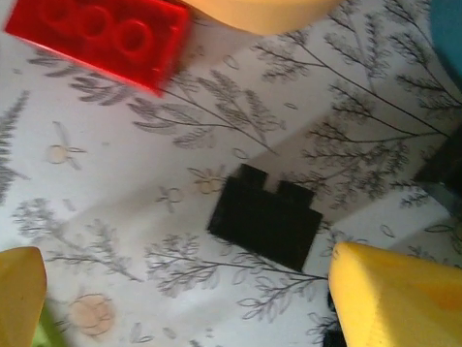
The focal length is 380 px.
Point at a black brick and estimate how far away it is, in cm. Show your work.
Pixel: (265, 218)
Endpoints: (220, 196), (315, 235)
Size in the image = sqrt((315 - 220)^2 + (235 - 196)^2) = 103 px
Physical size ≈ 3.1 cm
Depth = focal length * physical size / size in the image = 380 * 3.1 / 103 = 11.4 cm
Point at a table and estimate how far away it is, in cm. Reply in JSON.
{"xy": [185, 305], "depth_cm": 14.5}
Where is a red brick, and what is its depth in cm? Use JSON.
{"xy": [98, 24], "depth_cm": 14.1}
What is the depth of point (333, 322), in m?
0.14
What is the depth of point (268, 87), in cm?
15.0
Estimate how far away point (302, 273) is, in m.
0.14
